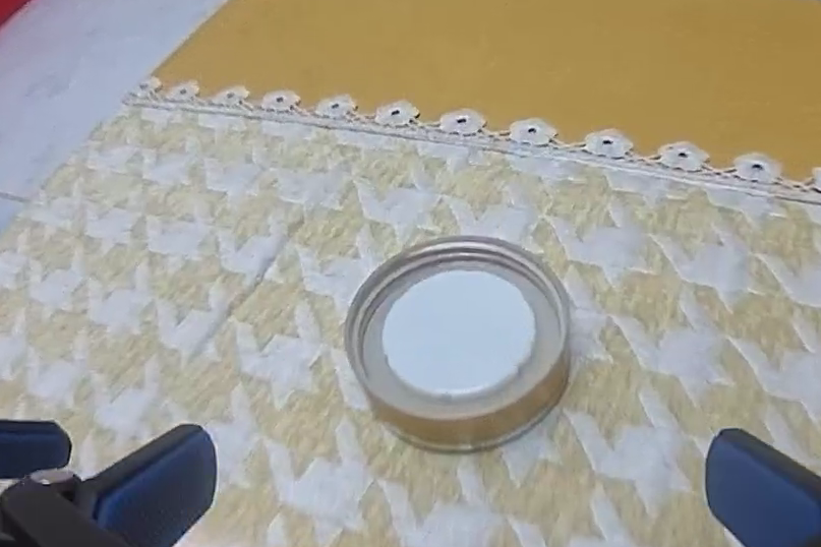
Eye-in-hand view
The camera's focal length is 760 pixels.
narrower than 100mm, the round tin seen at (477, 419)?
yes
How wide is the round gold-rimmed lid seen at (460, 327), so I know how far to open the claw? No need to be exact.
75mm
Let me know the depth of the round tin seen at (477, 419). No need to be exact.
The depth is 236mm.
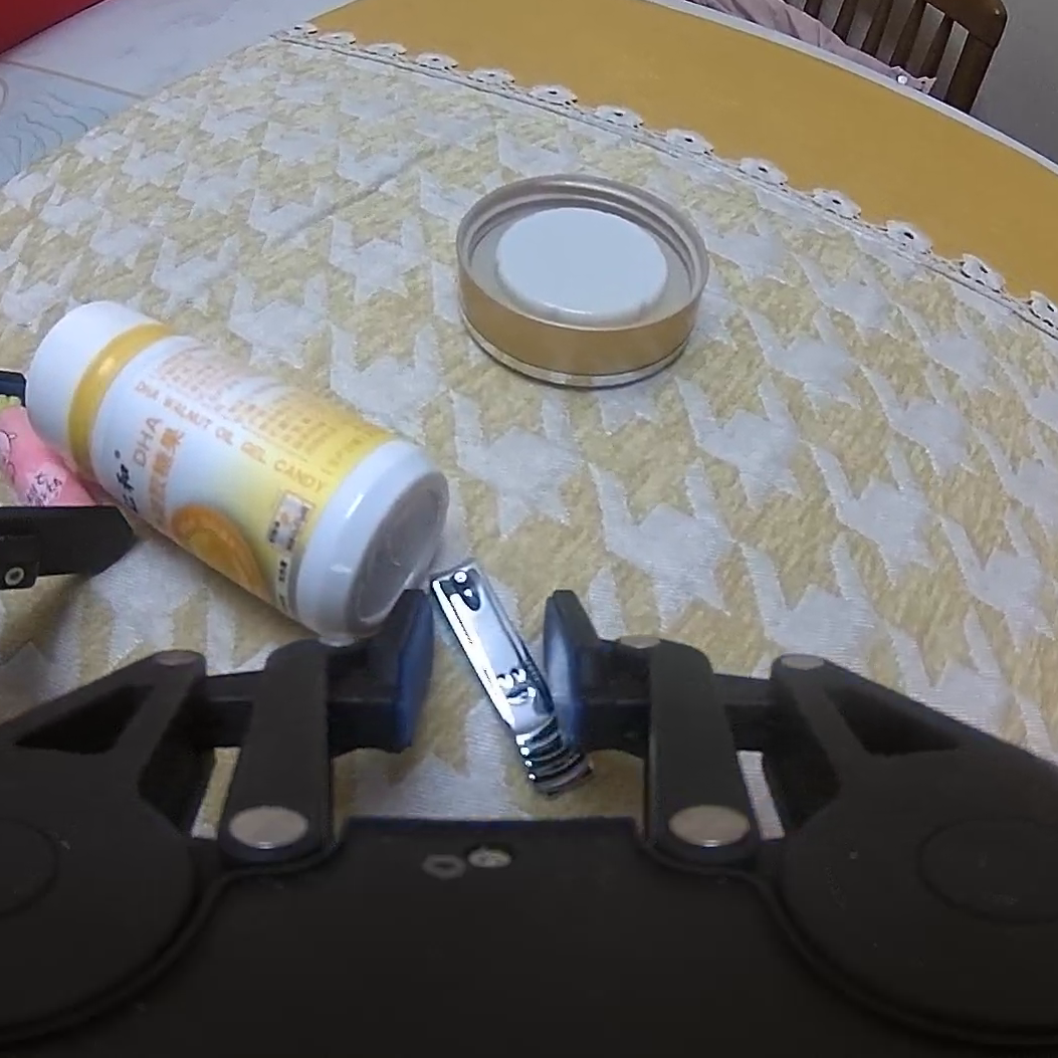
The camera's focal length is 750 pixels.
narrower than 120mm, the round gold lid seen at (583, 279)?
yes
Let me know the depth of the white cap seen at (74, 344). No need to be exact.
The depth is 163mm.
